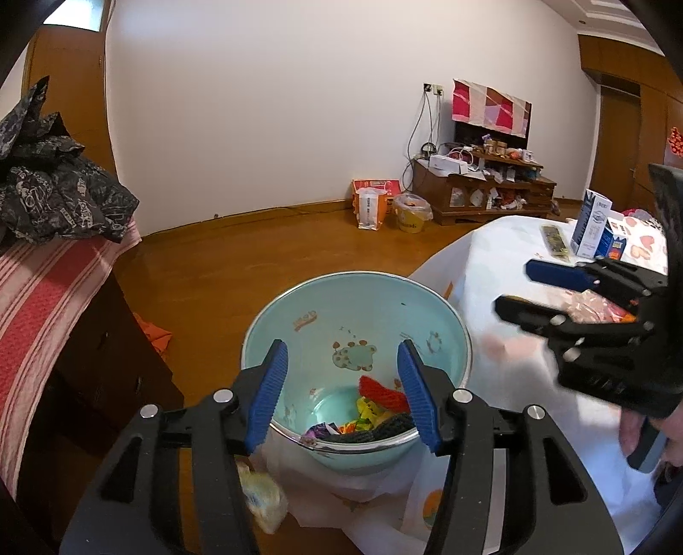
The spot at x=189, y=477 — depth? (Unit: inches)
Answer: Approx. 20.9 inches
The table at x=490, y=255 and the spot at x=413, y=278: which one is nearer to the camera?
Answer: The table at x=490, y=255
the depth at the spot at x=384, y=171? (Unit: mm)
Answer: Approx. 1980 millimeters
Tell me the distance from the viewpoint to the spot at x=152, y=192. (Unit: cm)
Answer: Approx. 159.3 centimeters
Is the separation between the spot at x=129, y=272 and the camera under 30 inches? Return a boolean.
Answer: False
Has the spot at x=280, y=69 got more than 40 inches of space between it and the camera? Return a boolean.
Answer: True
